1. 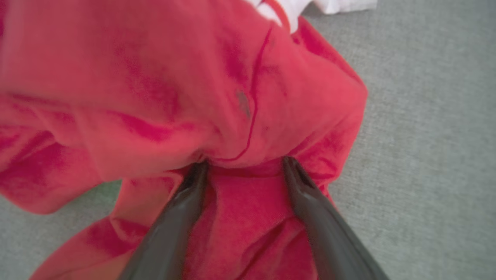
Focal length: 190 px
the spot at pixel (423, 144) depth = 0.12 m.
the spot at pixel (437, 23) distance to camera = 0.14 m.
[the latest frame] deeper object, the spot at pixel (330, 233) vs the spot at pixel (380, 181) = The spot at pixel (380, 181).
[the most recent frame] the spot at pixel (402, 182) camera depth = 0.12 m.
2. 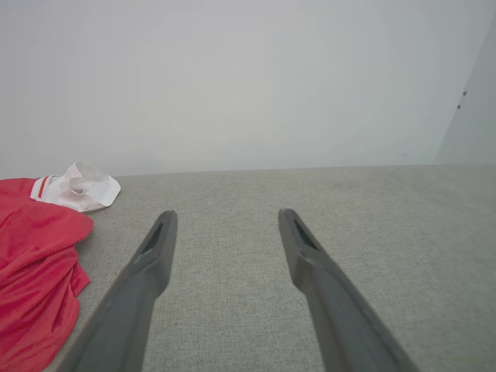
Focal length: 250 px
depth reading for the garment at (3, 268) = 0.21 m.
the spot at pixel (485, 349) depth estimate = 0.21 m.
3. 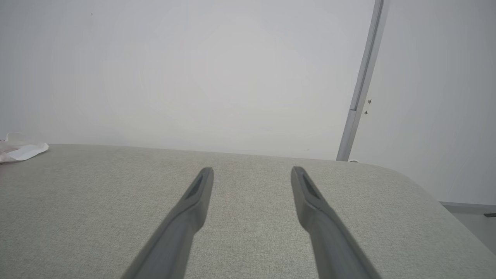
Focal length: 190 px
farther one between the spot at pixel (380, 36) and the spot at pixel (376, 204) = The spot at pixel (380, 36).
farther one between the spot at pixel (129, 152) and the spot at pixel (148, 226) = The spot at pixel (129, 152).
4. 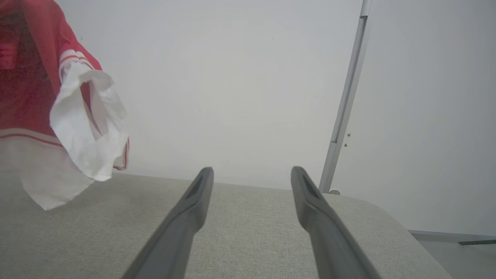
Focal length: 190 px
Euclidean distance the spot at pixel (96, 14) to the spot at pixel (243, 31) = 0.41 m.
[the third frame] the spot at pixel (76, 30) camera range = 0.54 m.
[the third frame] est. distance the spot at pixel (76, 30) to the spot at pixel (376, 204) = 0.87 m.
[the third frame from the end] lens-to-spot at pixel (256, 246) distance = 0.29 m.
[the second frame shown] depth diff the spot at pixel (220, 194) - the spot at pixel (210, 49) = -0.13 m.
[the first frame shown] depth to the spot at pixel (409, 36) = 0.14 m.
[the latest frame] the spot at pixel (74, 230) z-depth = 0.29 m.
